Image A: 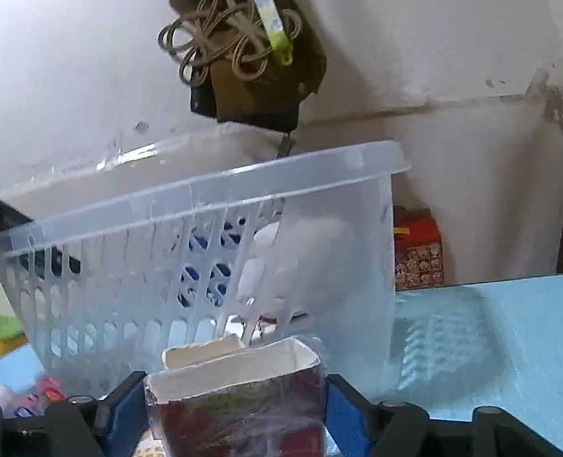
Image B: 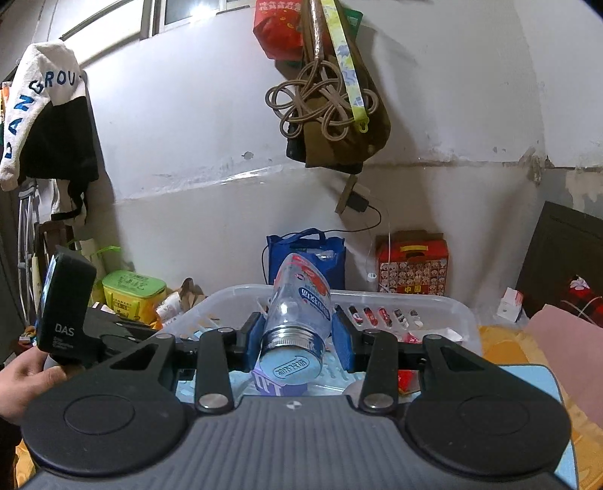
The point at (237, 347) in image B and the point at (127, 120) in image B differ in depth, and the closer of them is the point at (237, 347) in image B.
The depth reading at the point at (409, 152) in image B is 856 millimeters.
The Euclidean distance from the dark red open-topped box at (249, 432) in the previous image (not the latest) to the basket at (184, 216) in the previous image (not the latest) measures 107 millimeters.
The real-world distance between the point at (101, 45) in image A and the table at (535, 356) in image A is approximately 1129 millimeters.
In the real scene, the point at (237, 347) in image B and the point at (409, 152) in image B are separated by 934 millimeters, point to point.
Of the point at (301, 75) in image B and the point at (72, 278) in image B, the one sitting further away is the point at (301, 75) in image B.
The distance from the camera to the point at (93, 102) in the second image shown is 867 millimeters.
